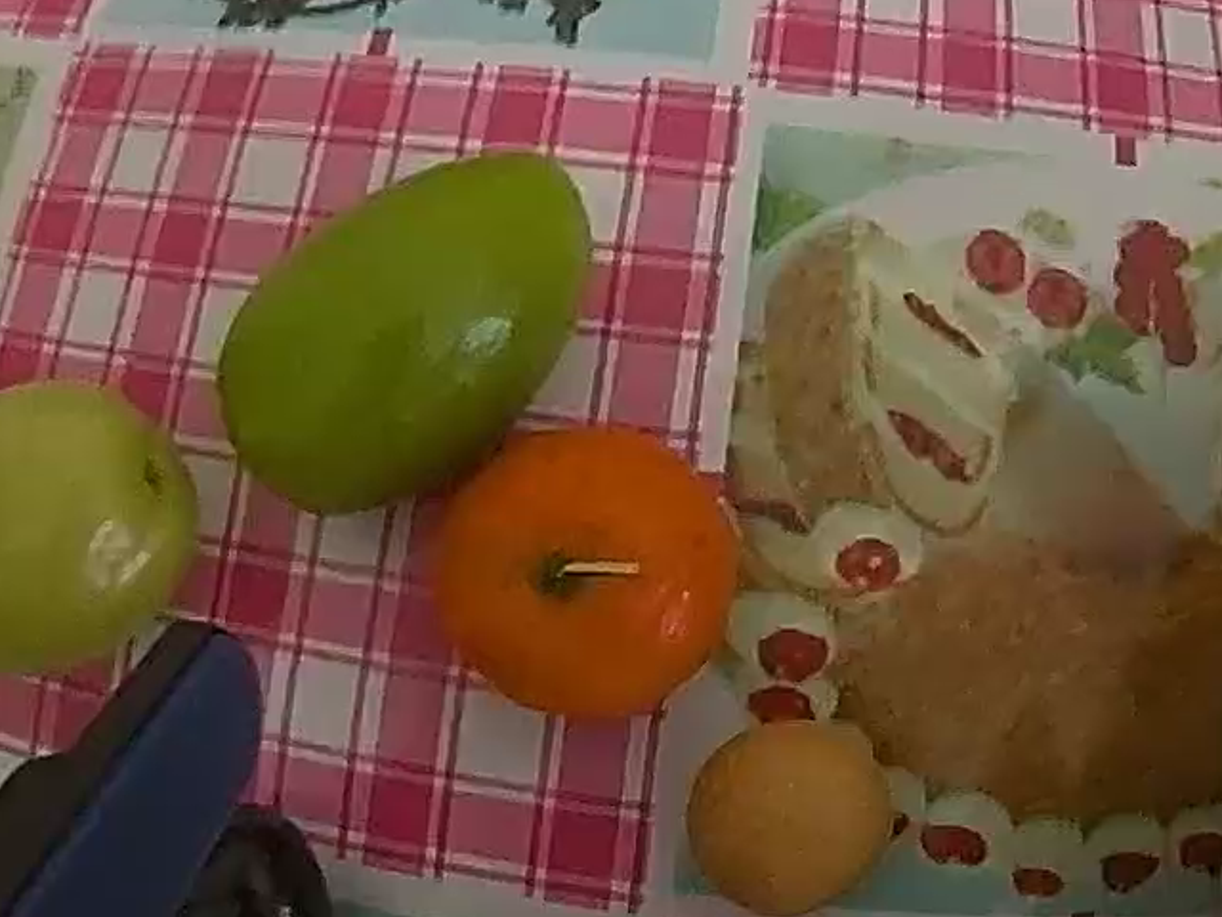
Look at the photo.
**Would it be a mistake to describe the green apple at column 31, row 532 as being to the left of the green mango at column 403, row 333 in this photo?**
no

**Measuring how far the green mango is from the green apple, with the tape's end hooked on the green apple, which way does the tape run across the photo: right or left?**
right

